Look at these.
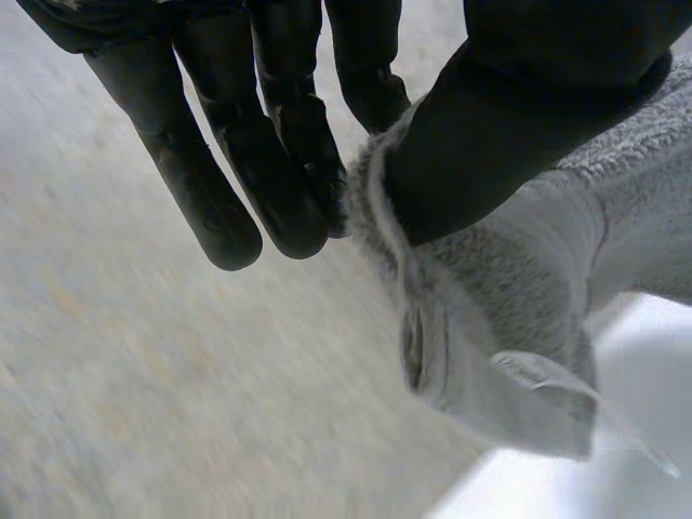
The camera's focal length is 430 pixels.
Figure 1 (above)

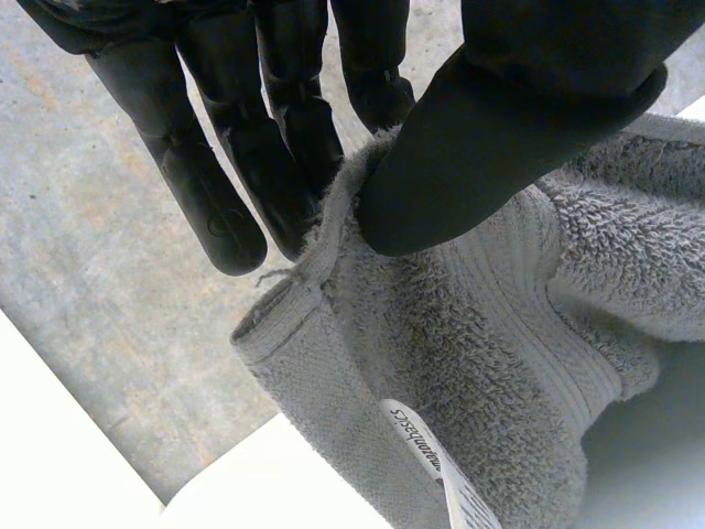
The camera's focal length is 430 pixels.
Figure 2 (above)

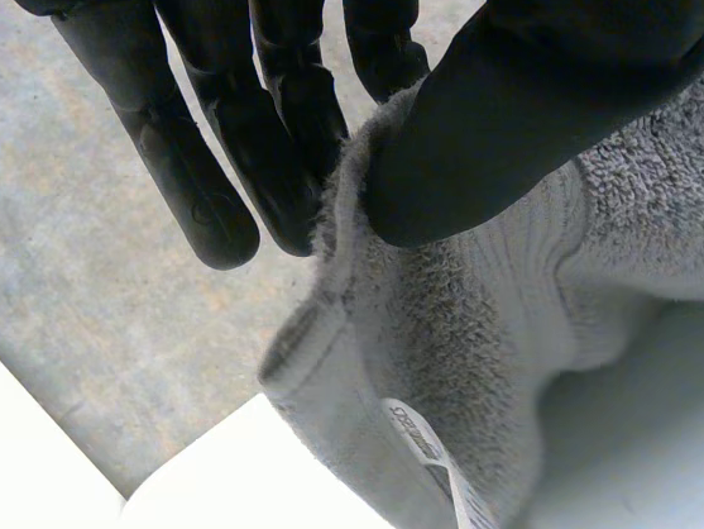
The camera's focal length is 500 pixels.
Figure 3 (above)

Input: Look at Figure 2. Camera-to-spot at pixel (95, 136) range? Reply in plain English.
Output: Somewhere near 61.7 centimeters.
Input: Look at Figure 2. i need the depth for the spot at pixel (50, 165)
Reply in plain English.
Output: 60.8 centimeters or so.
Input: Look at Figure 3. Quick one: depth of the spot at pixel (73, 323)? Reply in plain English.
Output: 65.6 centimeters from the camera.
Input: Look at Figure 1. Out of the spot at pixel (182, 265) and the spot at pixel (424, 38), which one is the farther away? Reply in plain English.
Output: The spot at pixel (424, 38) is the farther one.
